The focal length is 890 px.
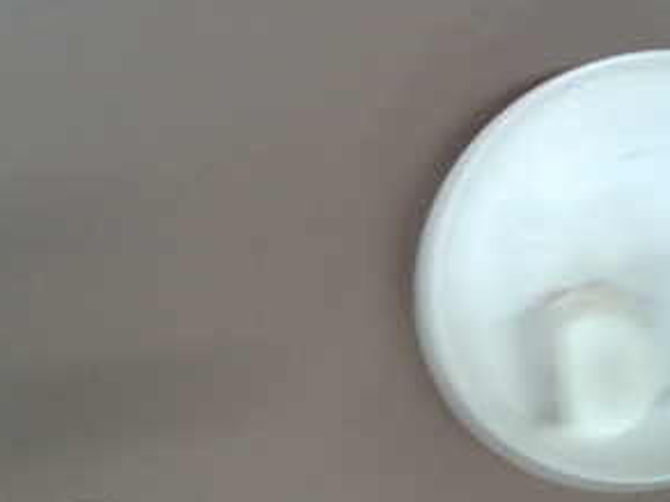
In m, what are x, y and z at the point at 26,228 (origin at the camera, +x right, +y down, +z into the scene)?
(-0.133, -0.010, 0.404)

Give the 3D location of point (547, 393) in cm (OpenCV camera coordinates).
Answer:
(9.8, 6.5, 40.3)

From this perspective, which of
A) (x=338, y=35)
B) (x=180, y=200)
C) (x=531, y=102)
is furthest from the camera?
(x=180, y=200)

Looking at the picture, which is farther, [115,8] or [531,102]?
[115,8]

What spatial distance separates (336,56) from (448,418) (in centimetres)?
17.6

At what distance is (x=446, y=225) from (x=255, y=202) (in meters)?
0.084

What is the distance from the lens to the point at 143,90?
15.10 inches

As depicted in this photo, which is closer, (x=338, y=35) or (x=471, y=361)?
(x=338, y=35)

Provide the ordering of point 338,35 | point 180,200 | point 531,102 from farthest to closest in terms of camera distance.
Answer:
point 180,200, point 338,35, point 531,102

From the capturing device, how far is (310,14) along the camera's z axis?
0.371 m

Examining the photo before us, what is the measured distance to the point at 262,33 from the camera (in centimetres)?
37.4

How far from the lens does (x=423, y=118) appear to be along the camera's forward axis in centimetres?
38.0

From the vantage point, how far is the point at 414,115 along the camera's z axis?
0.380 meters

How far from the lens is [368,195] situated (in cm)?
39.1

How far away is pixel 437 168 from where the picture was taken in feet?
1.266

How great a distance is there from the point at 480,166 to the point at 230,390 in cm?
15.6

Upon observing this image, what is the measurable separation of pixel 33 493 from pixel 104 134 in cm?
17.8

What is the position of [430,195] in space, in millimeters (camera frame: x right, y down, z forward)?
(42, -24, 390)

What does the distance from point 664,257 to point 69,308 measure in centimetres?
26.7

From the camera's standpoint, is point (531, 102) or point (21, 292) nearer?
point (531, 102)

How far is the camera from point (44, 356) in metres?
0.420

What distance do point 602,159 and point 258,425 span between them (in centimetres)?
20.0

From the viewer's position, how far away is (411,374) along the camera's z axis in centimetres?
41.4
